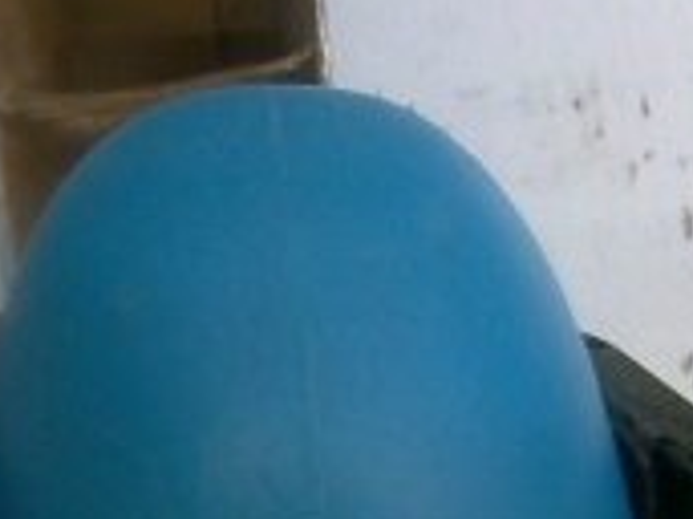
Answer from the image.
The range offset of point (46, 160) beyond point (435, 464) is 221 millimetres.
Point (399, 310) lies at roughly 78 millimetres from the camera.
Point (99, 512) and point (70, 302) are 20 millimetres apart.
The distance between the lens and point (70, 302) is 78 millimetres.
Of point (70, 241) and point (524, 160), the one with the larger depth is point (524, 160).
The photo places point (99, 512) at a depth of 67 millimetres.
